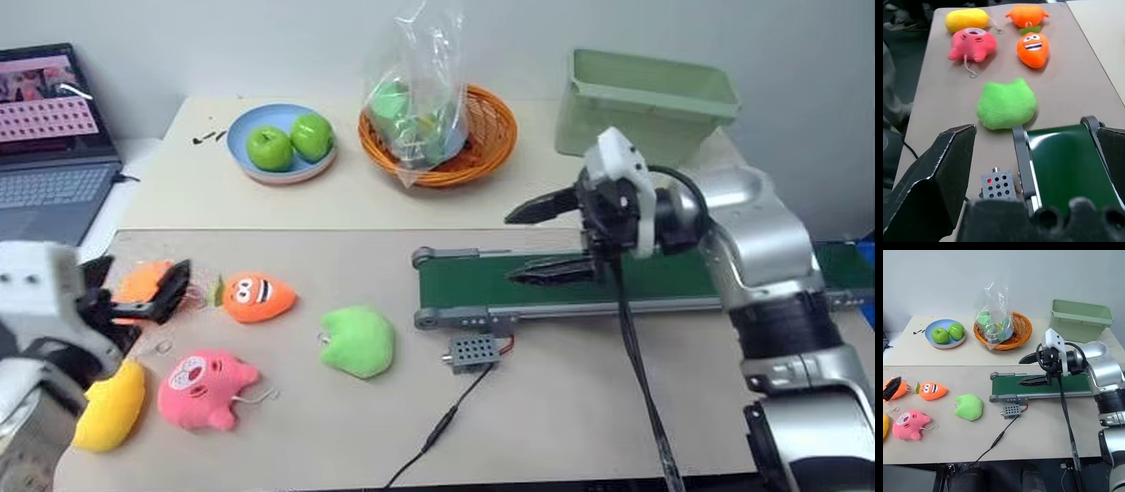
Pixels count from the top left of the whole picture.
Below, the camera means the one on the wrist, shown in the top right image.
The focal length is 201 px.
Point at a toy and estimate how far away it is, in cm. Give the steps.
Location: (967, 20)
Endpoints: (945, 23), (988, 15)
Size in pixels = √((988 - 945)² + (23 - 15)²) = 44 px
Actual size ≈ 10.7 cm
Depth = focal length × actual size / size in pixels = 201 × 10.7 / 44 = 48.9 cm
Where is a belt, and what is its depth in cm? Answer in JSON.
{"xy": [1066, 166], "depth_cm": 22.6}
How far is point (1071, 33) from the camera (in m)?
0.501
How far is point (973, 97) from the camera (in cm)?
37.1
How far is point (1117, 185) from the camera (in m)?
0.087
